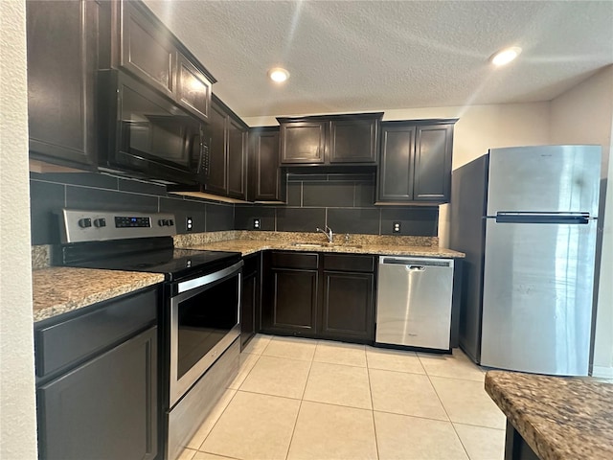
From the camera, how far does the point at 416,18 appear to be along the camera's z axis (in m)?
1.60

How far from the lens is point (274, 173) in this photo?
2.94 m

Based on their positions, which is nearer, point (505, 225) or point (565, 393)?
point (565, 393)

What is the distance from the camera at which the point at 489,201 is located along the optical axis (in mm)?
2094

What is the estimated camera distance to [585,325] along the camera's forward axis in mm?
2010

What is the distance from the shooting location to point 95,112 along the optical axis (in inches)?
45.0

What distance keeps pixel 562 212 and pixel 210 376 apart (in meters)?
2.74

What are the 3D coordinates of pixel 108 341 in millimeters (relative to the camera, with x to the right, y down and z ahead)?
(-699, 394, 920)

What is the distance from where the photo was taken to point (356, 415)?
63.1 inches

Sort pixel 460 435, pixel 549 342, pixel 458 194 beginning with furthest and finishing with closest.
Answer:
pixel 458 194
pixel 549 342
pixel 460 435

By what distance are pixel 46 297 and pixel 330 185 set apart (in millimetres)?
2638

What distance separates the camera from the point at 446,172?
2.62m

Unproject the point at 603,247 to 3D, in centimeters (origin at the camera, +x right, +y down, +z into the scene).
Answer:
(235, 14, 206)

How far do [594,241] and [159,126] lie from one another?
3095mm

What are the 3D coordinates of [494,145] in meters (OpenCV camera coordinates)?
(2.01, -0.91, 2.78)

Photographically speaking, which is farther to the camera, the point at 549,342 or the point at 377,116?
the point at 377,116

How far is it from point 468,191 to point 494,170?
0.30 meters

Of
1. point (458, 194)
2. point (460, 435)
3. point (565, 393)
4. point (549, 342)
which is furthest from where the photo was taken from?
point (458, 194)

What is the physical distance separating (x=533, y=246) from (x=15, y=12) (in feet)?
9.19

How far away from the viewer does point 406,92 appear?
250cm

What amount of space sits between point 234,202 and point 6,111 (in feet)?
9.13

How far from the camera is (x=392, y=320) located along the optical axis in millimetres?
2414
